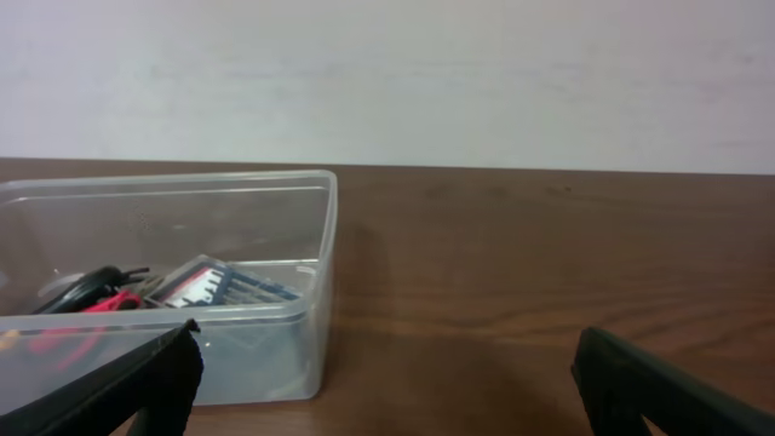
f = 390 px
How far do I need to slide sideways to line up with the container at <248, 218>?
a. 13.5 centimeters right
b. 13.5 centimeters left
b
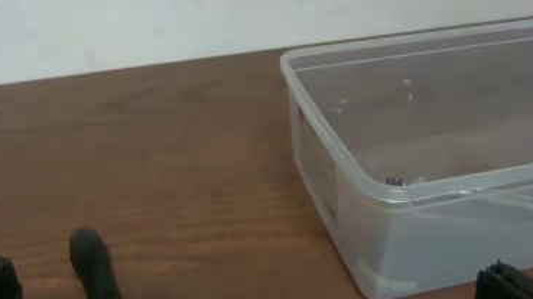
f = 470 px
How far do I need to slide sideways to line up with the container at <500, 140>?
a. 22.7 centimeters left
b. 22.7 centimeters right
b
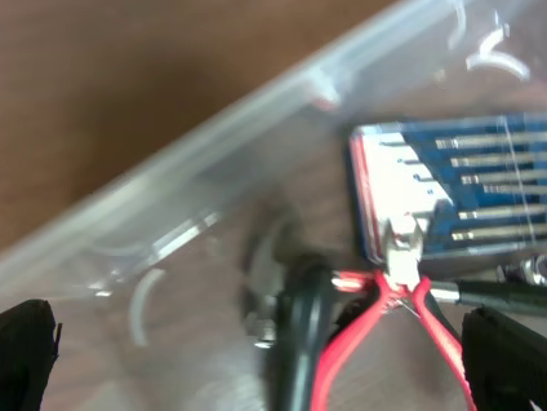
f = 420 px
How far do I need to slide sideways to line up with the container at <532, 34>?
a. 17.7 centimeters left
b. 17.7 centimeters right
b
